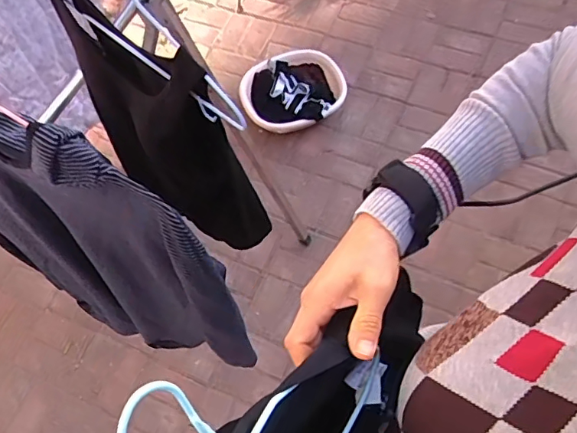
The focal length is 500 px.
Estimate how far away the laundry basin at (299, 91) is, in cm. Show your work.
Edge pixels: (245, 113), (341, 70)
Actual size ~ 36.0 cm
Apparent size = sqrt((341 - 245)**2 + (113 - 70)**2) = 105 px
Distance = focal length * actual size / apparent size = 500 * 36.0 / 105 = 171.4 cm
